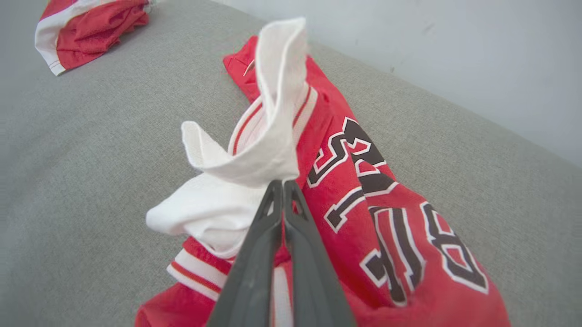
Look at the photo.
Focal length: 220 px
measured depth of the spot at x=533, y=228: 16.9 centimeters
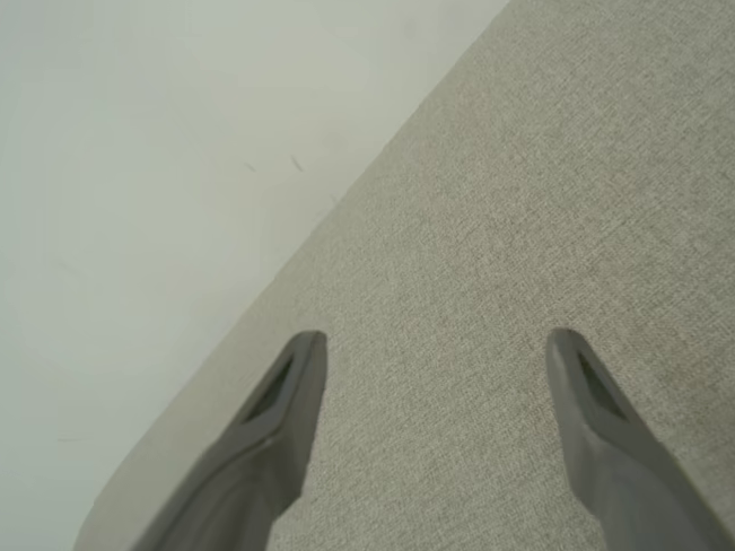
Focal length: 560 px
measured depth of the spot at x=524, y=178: 22.0 centimeters
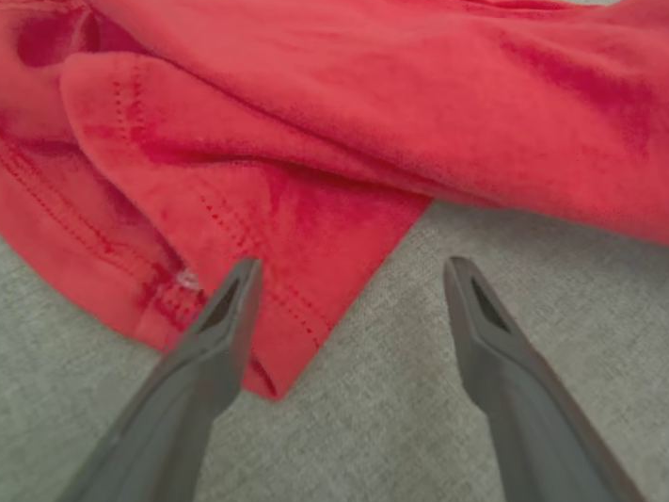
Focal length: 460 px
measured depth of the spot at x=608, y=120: 10.4 centimeters
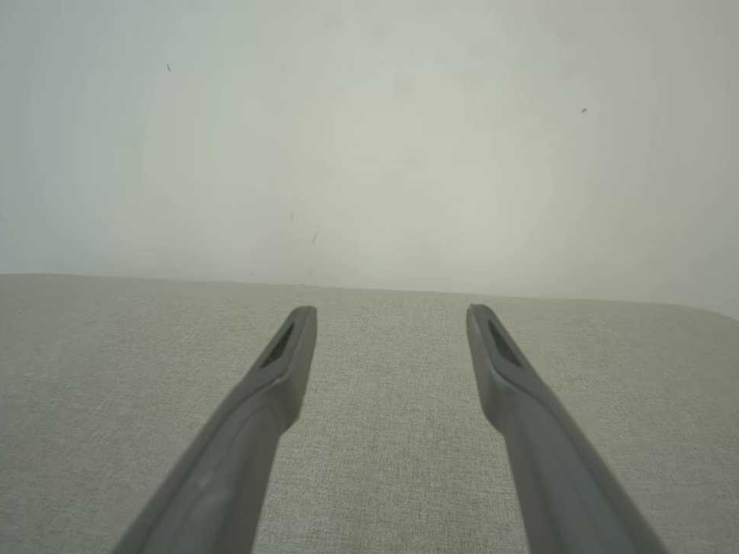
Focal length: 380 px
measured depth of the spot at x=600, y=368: 28.9 centimeters
